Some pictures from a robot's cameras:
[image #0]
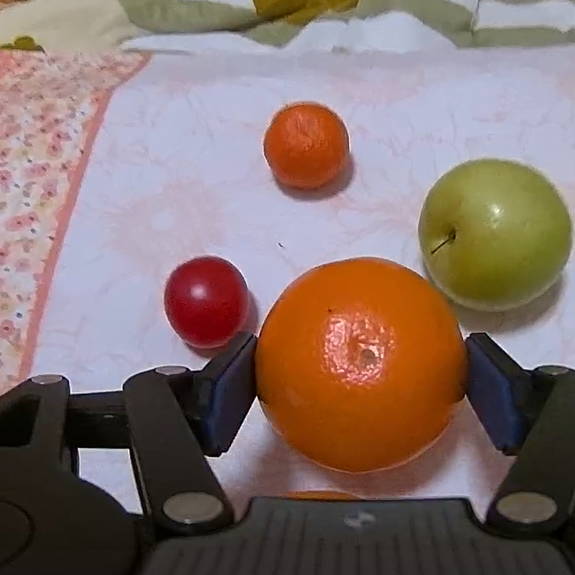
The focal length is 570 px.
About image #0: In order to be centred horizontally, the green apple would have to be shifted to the left.
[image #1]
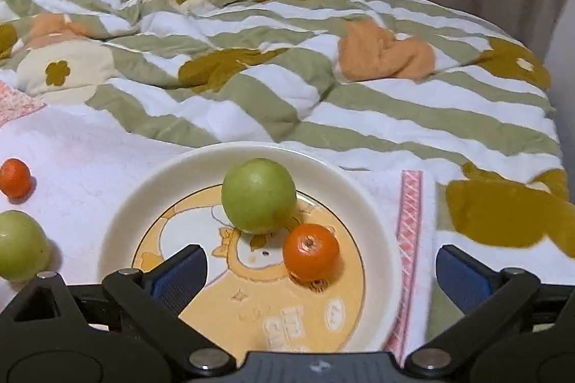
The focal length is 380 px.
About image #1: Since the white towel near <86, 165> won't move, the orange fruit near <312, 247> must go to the left in the image to meet it.
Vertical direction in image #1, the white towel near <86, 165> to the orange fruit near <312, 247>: down.
